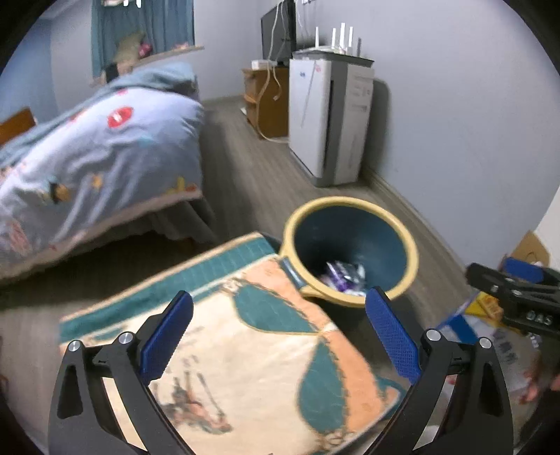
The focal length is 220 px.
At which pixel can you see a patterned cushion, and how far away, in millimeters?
(245, 357), 266 millimeters

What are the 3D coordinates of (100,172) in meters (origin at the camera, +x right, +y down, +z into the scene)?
(-0.430, -0.141, 0.368)

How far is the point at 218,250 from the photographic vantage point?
399 millimetres

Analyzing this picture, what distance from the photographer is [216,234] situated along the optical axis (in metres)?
0.76

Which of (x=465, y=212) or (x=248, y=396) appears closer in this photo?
(x=248, y=396)

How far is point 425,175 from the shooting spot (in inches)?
25.41

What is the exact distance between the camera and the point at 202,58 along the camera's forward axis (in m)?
1.95

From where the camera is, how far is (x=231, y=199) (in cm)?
90.0

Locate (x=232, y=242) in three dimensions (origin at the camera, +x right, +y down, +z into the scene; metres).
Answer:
(-0.093, 0.022, 0.411)

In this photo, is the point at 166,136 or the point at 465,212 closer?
the point at 166,136

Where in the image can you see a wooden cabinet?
(270, 105)

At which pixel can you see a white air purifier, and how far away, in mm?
(329,119), 737 mm

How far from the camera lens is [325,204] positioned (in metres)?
0.46

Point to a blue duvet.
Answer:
(88, 147)

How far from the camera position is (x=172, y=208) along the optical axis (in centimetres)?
51.8

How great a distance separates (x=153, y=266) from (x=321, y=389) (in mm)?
654

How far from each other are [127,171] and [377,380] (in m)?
0.60

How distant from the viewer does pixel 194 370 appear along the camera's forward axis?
24.7 centimetres

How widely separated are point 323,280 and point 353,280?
0.243 feet

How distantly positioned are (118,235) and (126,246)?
23.4 cm

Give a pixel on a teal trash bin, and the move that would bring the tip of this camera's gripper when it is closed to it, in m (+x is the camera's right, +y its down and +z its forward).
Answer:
[350,231], offset (0.171, -0.034, 0.377)

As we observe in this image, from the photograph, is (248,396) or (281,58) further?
(281,58)
